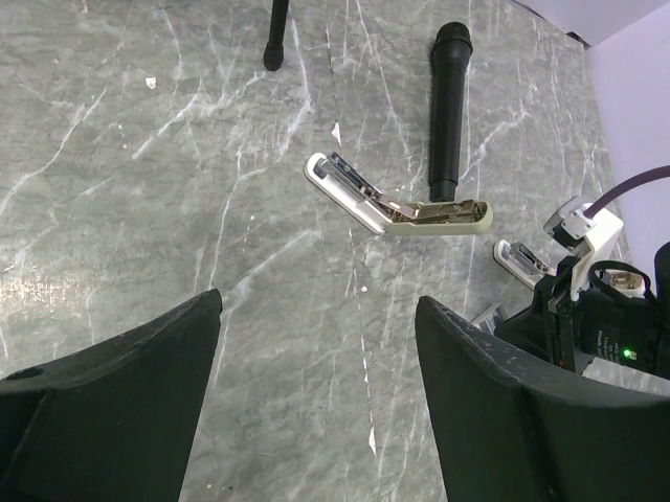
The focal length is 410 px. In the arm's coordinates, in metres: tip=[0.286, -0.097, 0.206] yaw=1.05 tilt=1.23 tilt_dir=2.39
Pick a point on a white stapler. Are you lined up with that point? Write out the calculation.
White stapler: at (398, 204)
Spot straight below the gripper: (191, 336)
Gap right in the image ≈ 0.167 m
Gap up in the image ≈ 0.128 m
Image right, in the arm's axes = (cos(yaw), sin(yaw)) = (cos(1.05), sin(1.05)) = (0.498, 0.867)
Image up, in the arm's axes = (-sin(yaw), cos(yaw)) = (-0.867, 0.498)
Move = gap right · image right + gap up · image up = 0.167 · (0.498, 0.867) + 0.128 · (-0.867, 0.498) = (-0.028, 0.209) m
Target = tip + move = (0.286, -0.097) + (-0.028, 0.209) = (0.258, 0.112) m
Length of the move = √((-0.028)² + 0.209²) = 0.211 m
Lined up (within 0.02 m)? 0.211 ≥ 0.02, so no
